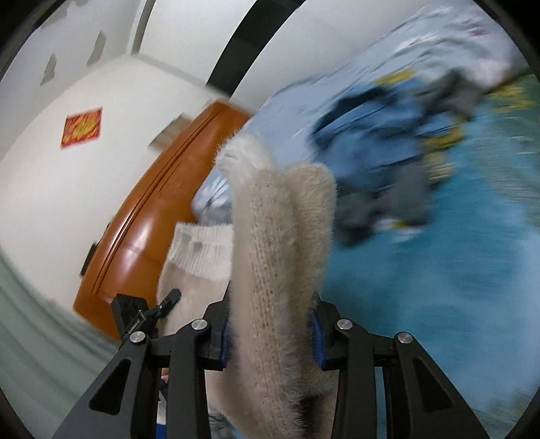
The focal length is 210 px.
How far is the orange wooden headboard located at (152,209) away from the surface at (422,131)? 1070 millimeters
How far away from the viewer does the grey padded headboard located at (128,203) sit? No grey padded headboard in this image
